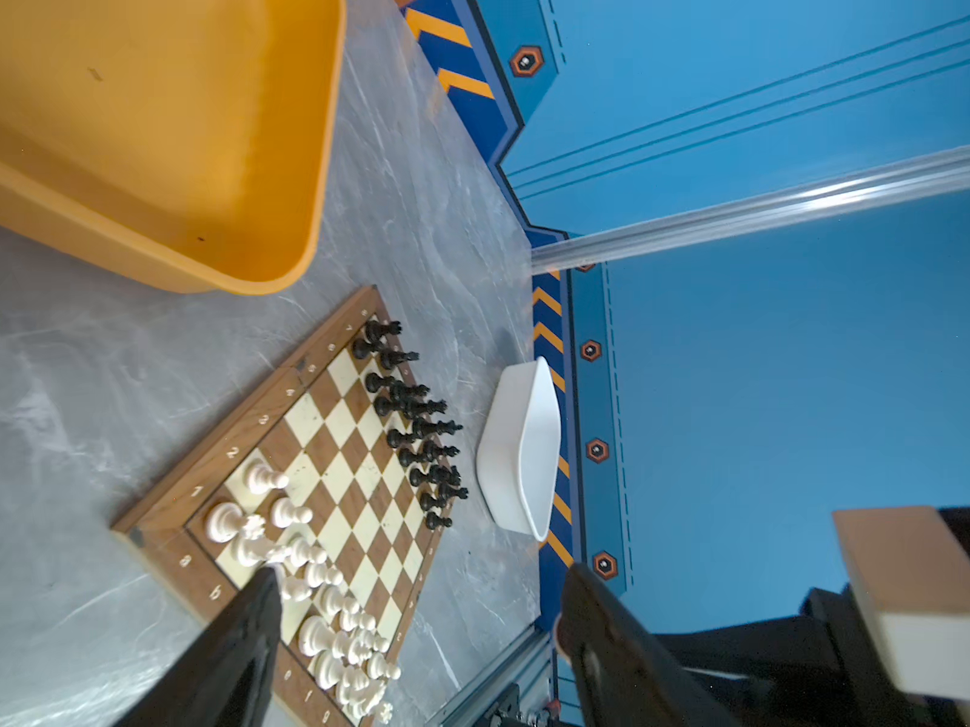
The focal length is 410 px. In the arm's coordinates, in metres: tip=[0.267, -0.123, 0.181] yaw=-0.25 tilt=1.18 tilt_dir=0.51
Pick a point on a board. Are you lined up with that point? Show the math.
Board: at (307, 425)
Going straight down, the gripper lands at: (75, 530)
Error right in the image ≈ 0.114 m
Error up in the image ≈ 0.048 m
Image right, in the arm's axes = (cos(yaw), sin(yaw)) = (cos(-0.25), sin(-0.25)) = (0.969, -0.247)
Image up, in the arm's axes = (-sin(yaw), cos(yaw)) = (0.247, 0.969)
Move = error right * image right + error up * image up = 0.114 * (0.969, -0.247) + 0.048 * (0.247, 0.969) = (0.122, 0.018) m
Target = tip + move = (0.267, -0.123) + (0.122, 0.018) = (0.389, -0.105) m
Distance to move = sqrt(0.122^2 + 0.018^2) = 0.123 m
Lined up (within 0.02 m)? 0.123 >= 0.02, so no
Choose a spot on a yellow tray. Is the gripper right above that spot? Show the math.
Yellow tray: at (125, 127)
Going straight down, the gripper lands at: (75, 530)
Error right in the image ≈ -0.009 m, ignoring height (the point only appears right of the landing spot because of the viewpoint)
Error up in the image ≈ 0.179 m
Image right, in the arm's axes = (cos(yaw), sin(yaw)) = (cos(-0.25), sin(-0.25)) = (0.969, -0.247)
Image up, in the arm's axes = (-sin(yaw), cos(yaw)) = (0.247, 0.969)
Move = error right * image right + error up * image up = -0.009 * (0.969, -0.247) + 0.179 * (0.247, 0.969) = (0.035, 0.176) m
Target = tip + move = (0.267, -0.123) + (0.035, 0.176) = (0.302, 0.053) m
Distance to move = sqrt(0.035^2 + 0.176^2) = 0.179 m
Lined up (within 0.02 m)? 0.179 >= 0.02, so no
